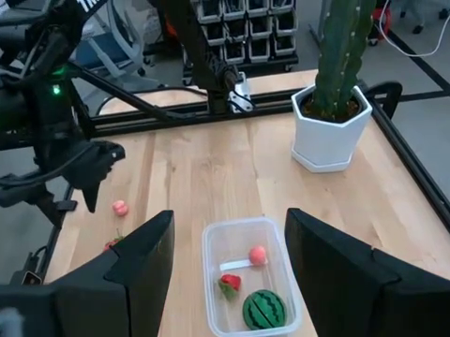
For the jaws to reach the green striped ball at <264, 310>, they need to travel 7.7 cm right, 26.8 cm down and 22.5 cm forward.
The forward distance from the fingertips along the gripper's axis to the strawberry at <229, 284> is 28.5 cm.
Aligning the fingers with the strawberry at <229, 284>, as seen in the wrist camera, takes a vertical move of 27.6 cm down.
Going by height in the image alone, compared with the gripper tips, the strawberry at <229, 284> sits lower.
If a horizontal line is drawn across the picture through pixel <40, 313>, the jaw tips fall above it.
